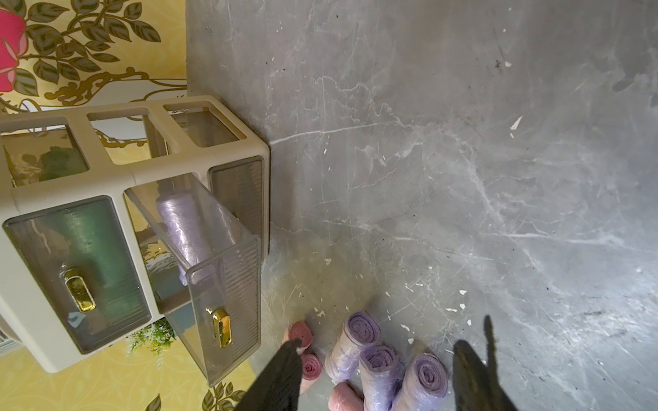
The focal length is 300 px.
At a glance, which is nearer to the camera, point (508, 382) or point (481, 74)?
point (481, 74)

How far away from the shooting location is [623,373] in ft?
0.518

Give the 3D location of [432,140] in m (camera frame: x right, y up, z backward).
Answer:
(0.077, 0.044, -0.207)

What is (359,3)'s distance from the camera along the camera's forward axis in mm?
219

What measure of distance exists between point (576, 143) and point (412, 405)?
9.51 inches

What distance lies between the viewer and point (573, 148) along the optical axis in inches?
5.60

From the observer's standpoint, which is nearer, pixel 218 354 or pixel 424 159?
pixel 424 159

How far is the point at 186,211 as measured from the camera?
304 millimetres

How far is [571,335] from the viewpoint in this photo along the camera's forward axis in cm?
17.4

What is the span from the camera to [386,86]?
22.4 centimetres

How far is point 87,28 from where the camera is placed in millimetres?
456

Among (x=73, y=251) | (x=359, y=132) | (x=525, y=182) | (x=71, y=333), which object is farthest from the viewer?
(x=71, y=333)

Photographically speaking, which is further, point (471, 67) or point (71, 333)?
point (71, 333)

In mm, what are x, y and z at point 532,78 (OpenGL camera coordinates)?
(112, 66, -147)

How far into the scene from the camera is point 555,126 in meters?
0.145

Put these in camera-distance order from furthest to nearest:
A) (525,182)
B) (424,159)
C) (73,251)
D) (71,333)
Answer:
(71,333), (73,251), (424,159), (525,182)

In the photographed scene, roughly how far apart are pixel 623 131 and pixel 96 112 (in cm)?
48.5

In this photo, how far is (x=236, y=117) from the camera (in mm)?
441

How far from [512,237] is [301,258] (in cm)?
28.9

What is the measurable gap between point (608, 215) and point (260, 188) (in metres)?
0.349

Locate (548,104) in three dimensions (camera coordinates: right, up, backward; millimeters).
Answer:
(120, 51, -144)

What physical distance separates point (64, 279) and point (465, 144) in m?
0.371

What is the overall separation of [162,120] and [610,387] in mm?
474
